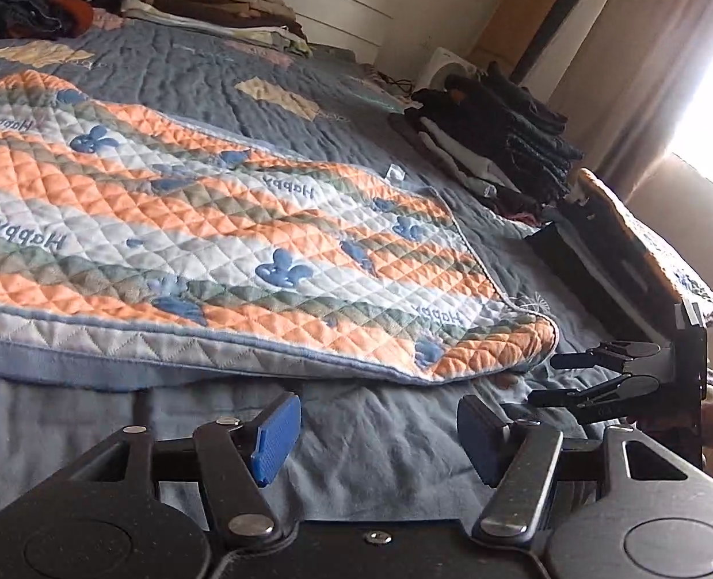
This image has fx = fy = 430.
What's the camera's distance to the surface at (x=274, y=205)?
46.0 centimeters.
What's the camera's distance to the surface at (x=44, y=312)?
22.1 centimeters.
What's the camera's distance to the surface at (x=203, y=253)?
34.2 centimeters.
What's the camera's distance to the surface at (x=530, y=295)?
59.7 centimeters.
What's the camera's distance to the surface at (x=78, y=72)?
54.3 centimeters.
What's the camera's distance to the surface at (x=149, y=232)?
33.5 centimeters.
